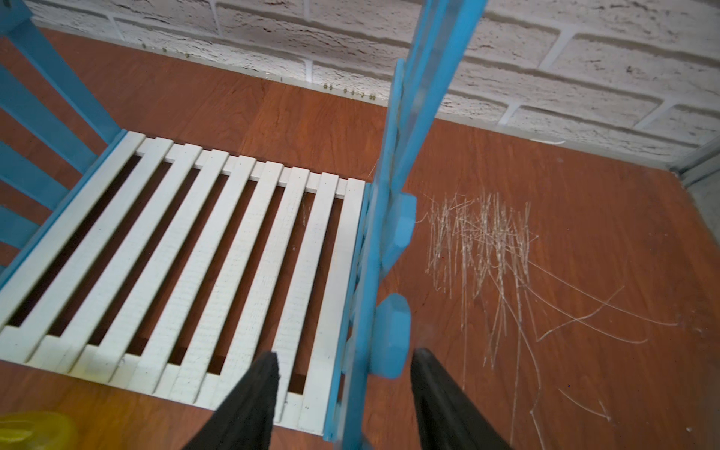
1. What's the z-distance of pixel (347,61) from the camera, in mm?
The depth is 370 millimeters.
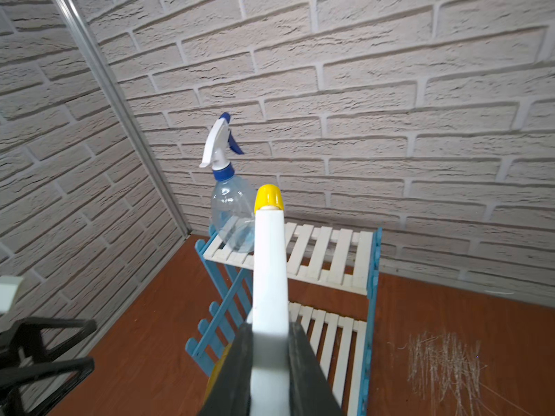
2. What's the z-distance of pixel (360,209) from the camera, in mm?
The depth is 595 millimeters.
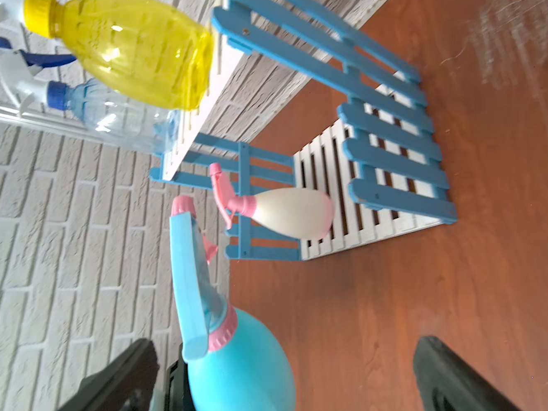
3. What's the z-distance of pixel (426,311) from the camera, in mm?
The depth is 338 millimeters.
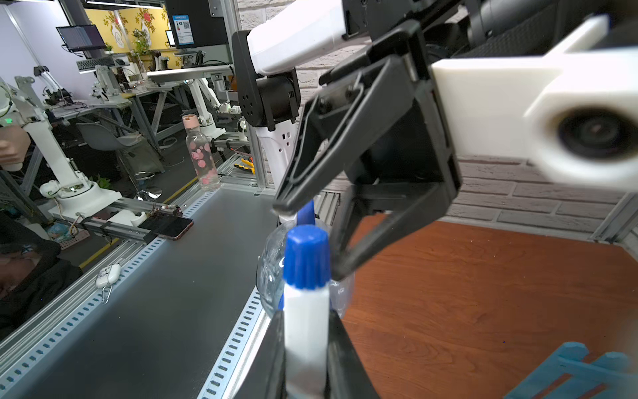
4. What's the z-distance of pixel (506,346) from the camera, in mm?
The depth is 405 millimeters.
